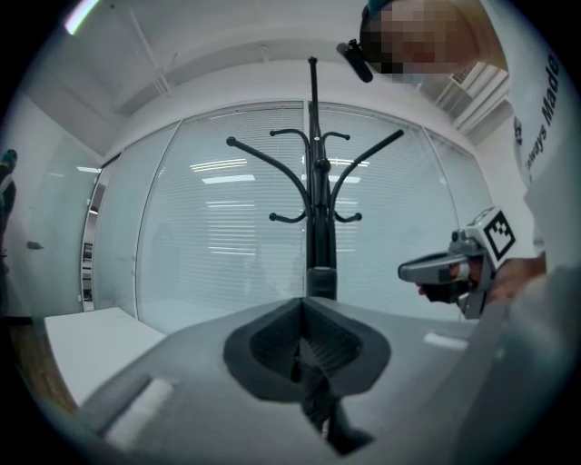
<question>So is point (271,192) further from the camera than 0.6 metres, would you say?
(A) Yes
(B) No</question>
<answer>A</answer>
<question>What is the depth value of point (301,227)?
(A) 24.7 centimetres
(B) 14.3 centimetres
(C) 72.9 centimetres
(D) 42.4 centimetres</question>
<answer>C</answer>
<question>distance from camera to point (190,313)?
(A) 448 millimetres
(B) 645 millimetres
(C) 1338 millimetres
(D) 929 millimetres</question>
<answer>B</answer>
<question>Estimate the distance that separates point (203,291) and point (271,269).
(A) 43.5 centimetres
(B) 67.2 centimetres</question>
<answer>A</answer>
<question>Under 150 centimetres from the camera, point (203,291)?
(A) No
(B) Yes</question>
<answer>B</answer>
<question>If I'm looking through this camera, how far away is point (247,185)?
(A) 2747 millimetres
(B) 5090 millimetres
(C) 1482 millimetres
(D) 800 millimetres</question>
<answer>D</answer>
